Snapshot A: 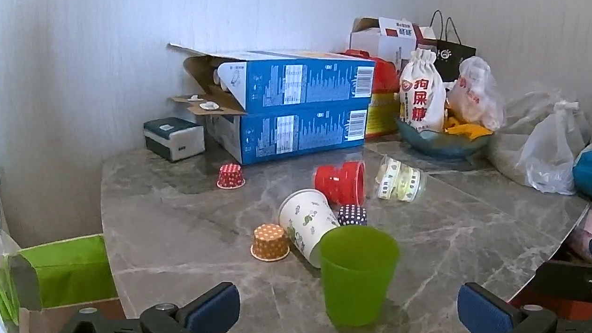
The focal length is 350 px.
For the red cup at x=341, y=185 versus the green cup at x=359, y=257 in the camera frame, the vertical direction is up.
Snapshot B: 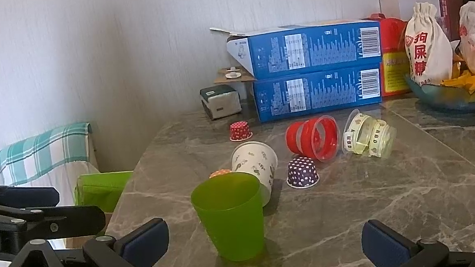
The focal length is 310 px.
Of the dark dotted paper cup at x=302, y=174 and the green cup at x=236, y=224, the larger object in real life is the green cup.
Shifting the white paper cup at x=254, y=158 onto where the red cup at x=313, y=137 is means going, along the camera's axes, 3.6 inches right, 1.2 inches up and 2.1 inches forward.
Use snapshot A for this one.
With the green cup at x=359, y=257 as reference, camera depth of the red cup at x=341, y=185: farther.
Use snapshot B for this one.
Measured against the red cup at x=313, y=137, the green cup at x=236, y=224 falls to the left in the image.
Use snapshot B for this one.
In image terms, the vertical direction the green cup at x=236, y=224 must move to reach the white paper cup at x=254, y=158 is up.
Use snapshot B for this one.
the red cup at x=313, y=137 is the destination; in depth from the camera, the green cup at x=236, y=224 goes farther
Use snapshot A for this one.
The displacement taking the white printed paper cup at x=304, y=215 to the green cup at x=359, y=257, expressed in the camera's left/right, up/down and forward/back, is 2.5 inches right, 1.6 inches down and 2.8 inches back.
